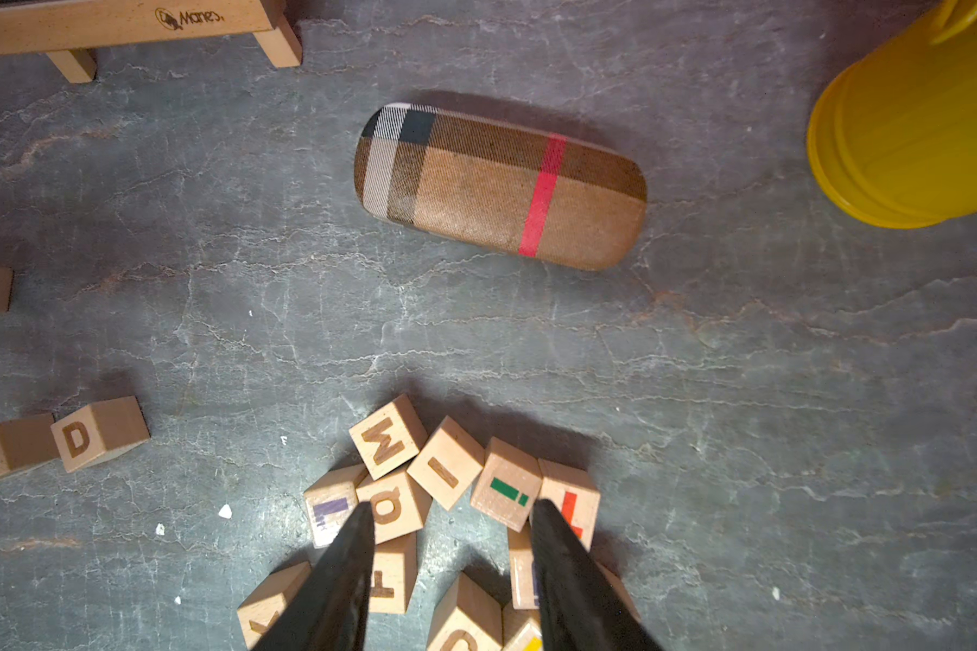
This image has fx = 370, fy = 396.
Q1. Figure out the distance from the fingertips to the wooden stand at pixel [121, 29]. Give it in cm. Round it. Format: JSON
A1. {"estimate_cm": 30}

